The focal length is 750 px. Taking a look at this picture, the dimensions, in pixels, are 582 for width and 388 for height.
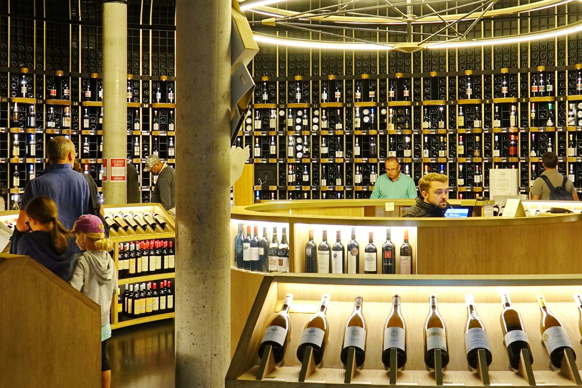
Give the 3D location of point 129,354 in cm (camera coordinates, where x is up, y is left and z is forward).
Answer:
(-138, 139, 667)

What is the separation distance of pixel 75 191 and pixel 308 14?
86.3 inches

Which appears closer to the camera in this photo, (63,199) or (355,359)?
(355,359)

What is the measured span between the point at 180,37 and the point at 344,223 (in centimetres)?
172

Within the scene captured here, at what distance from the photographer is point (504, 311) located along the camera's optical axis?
2714 mm

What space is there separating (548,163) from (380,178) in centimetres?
200

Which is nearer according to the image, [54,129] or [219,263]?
[219,263]

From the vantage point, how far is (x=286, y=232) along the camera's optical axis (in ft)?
17.9

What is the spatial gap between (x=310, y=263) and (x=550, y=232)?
1786mm

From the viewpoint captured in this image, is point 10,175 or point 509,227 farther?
point 10,175

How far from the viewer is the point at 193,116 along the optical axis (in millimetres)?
4339

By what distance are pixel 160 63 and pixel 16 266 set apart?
8.79 m

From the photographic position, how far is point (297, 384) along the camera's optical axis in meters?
2.38

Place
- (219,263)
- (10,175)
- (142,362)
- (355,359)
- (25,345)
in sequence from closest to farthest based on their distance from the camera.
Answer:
(355,359) < (25,345) < (219,263) < (142,362) < (10,175)

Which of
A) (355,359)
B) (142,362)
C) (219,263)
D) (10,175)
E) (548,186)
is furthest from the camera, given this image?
(10,175)

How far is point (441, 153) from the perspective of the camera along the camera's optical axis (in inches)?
445

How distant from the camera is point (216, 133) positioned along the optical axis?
4.36 m

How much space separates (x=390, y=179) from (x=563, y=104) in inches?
155

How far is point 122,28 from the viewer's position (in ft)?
32.6

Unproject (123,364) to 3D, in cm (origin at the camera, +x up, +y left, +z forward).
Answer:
(-140, 137, 634)

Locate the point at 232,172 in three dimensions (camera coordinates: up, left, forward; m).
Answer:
(0.15, 0.39, 5.09)

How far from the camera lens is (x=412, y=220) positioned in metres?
5.19

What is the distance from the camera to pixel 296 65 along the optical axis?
40.5 feet
